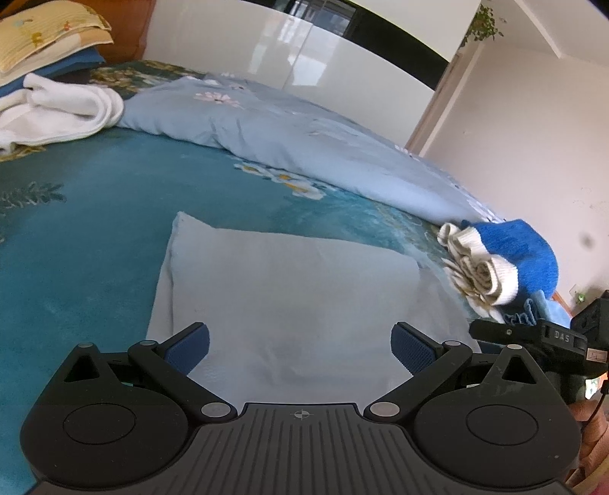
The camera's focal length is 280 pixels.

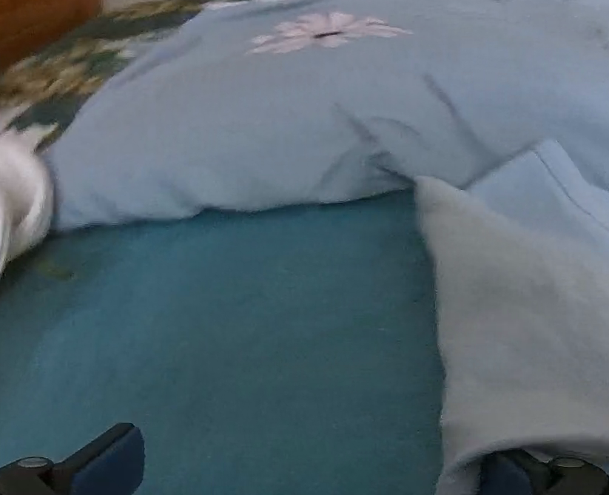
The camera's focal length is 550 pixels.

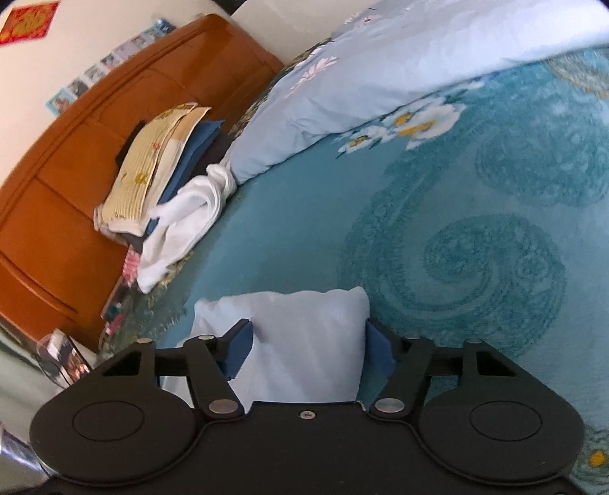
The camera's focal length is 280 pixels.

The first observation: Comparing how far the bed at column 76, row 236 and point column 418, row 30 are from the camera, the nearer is the bed at column 76, row 236.
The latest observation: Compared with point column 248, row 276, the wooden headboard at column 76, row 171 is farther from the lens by 0.356 m.
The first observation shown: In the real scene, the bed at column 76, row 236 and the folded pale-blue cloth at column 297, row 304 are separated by 0.210 m, point to point.
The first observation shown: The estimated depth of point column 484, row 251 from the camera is 0.499 m.
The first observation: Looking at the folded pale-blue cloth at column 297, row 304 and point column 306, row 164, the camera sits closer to the folded pale-blue cloth at column 297, row 304.
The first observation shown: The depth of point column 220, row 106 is 0.477 m.
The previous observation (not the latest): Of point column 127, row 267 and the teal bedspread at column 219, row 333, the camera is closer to the teal bedspread at column 219, row 333.
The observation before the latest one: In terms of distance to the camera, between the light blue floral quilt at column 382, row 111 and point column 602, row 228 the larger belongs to the light blue floral quilt at column 382, row 111.
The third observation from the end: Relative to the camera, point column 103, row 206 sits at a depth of 0.244 m.
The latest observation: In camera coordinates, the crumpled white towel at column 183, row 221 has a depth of 0.549 m.
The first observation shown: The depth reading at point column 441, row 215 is 0.629 m.
